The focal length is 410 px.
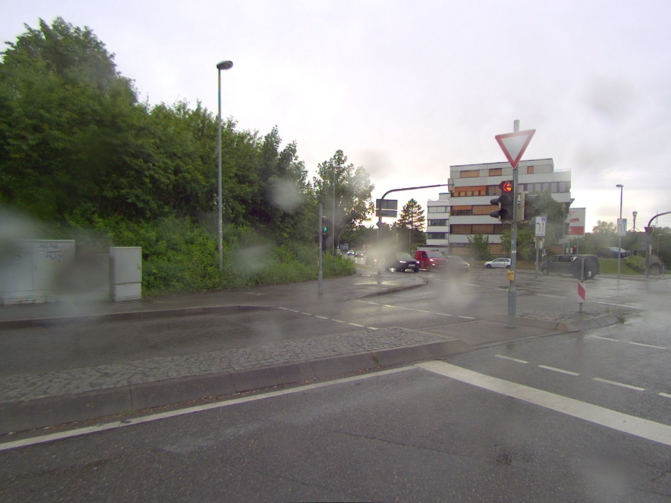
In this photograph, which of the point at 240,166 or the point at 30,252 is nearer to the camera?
the point at 30,252

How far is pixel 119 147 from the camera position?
14.1 m

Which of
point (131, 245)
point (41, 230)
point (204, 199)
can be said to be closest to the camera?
point (131, 245)

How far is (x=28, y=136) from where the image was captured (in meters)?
12.2

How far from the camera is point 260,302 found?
1168 centimetres

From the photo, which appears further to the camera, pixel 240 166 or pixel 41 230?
pixel 240 166

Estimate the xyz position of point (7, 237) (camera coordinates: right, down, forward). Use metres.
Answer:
(-7.95, -0.34, 10.07)

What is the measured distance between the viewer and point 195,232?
17734 mm

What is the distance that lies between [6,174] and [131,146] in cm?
371

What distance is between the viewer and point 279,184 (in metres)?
24.3

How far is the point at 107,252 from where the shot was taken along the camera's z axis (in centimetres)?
1149

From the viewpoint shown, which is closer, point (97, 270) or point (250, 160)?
point (97, 270)

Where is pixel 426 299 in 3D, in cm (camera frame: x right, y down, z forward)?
(301, 151, 1366)

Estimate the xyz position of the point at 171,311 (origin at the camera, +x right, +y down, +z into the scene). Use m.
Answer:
(-3.94, 1.39, 9.95)

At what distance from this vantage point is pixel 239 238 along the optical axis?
64.3 ft

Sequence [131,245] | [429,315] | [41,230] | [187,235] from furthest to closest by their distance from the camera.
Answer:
1. [187,235]
2. [41,230]
3. [131,245]
4. [429,315]

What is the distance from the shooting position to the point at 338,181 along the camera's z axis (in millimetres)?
51868

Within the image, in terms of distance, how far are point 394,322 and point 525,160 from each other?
4.25m

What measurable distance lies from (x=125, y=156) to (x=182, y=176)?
322 centimetres

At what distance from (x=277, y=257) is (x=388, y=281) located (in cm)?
695

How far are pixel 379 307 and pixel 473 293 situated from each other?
20.3 feet

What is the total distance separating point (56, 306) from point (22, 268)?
1.19m

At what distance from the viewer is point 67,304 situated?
10691mm
